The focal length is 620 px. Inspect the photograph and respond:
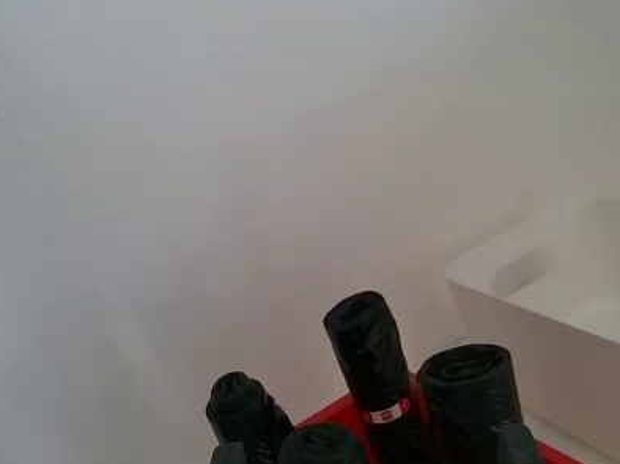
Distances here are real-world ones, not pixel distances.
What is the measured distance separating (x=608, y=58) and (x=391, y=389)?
1.631 ft

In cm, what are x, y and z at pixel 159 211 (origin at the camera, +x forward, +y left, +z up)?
(49.5, 11.7, 1.6)

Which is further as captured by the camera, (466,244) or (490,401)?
(466,244)

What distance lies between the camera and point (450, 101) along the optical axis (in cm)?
59.9

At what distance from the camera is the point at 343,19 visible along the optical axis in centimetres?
53.8

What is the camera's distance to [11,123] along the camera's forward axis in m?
0.44

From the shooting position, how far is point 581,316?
1.949 feet

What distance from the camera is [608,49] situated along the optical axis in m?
0.68

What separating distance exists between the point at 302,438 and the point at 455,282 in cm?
25.4

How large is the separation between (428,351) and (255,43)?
346mm

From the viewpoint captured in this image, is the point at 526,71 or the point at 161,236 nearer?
the point at 161,236

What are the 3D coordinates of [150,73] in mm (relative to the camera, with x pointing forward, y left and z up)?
(477, 120, 119)

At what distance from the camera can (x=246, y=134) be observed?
1.693 ft

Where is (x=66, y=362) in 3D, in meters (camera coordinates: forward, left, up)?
(0.479, 0.184, -0.100)

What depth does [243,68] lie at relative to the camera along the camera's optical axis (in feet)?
1.66

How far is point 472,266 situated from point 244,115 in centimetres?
24.2

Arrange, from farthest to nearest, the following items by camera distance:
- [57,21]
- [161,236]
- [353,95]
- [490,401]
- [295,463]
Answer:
[353,95], [161,236], [57,21], [490,401], [295,463]

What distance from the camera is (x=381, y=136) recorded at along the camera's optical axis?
0.57 m

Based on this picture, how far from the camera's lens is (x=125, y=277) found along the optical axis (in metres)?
0.49

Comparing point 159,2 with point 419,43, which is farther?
point 419,43

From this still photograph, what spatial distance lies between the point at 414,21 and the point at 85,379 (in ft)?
1.37

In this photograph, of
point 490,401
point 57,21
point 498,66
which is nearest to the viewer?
point 490,401

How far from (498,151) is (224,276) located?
12.25 inches
